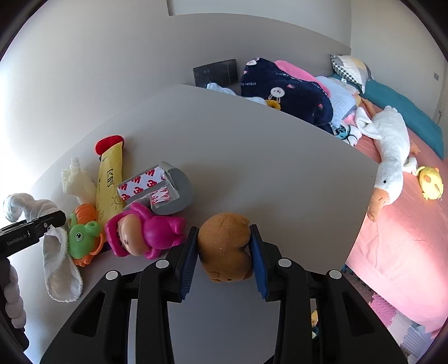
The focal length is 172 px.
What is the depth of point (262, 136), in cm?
21.1
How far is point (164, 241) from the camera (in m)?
0.11
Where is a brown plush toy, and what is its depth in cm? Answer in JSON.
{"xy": [225, 246], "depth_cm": 9.6}
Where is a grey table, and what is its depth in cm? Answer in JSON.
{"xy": [252, 156], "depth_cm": 18.8}
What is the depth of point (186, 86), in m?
0.38
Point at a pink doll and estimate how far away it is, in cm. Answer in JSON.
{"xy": [145, 232], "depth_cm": 10.6}
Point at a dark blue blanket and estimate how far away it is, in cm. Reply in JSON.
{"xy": [285, 92], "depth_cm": 37.6}
